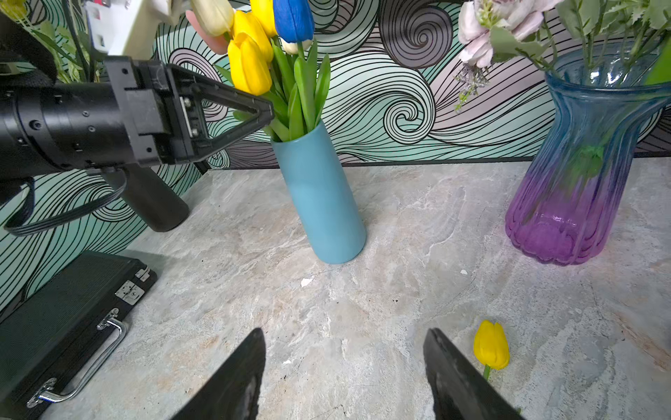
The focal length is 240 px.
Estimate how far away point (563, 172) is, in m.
0.26
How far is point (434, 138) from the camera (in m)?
0.54
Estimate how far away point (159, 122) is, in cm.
15.9
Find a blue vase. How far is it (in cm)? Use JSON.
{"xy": [311, 167], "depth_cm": 29.3}
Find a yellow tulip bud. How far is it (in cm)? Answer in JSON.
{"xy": [490, 343], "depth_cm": 25.9}
